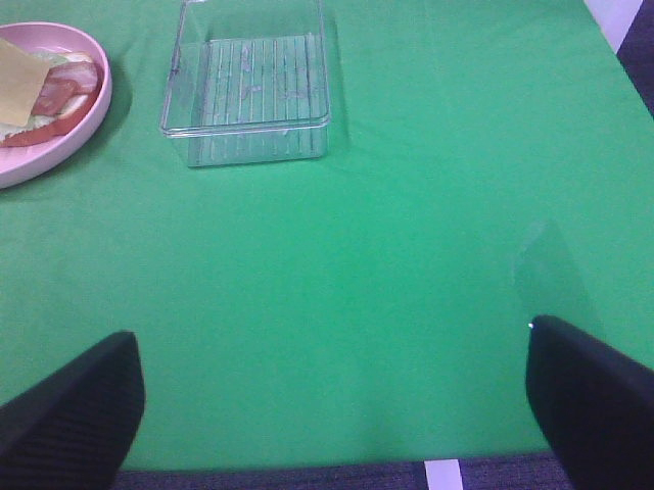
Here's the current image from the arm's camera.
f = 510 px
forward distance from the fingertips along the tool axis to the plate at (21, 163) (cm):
29.9
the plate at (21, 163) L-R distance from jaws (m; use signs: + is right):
-0.233
